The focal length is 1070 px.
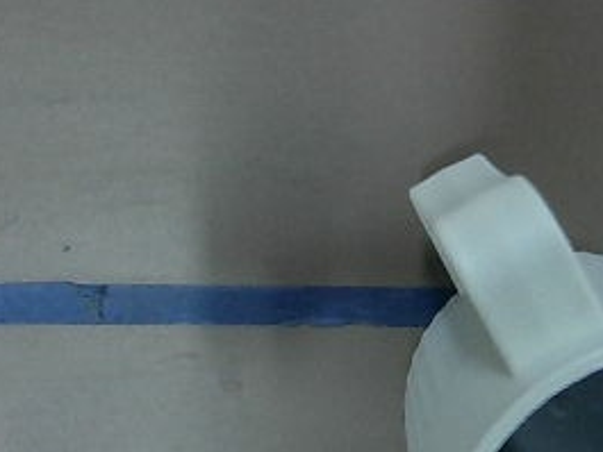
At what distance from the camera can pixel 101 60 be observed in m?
0.247

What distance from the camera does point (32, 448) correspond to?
0.869ft

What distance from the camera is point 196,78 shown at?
247 mm

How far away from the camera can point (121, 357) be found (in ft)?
0.857

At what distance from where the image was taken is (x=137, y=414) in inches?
10.35

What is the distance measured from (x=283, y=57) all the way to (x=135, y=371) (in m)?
0.084

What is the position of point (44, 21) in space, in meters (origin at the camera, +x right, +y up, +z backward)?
(-0.059, 0.047, -0.246)

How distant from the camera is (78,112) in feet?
0.818

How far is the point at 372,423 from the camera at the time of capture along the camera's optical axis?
264mm

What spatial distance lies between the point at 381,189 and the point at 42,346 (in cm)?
9.1

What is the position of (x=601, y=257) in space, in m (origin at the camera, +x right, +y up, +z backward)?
(0.072, -0.008, -0.252)

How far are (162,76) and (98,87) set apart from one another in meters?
0.015

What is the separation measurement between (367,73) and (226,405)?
8.8 cm

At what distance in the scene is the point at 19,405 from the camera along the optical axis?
26.3 centimetres

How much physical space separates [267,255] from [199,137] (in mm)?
33

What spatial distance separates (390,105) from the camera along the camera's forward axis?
0.247m

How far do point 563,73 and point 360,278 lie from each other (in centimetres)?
6.8

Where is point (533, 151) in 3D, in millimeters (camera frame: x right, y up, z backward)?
(55, 18, -251)
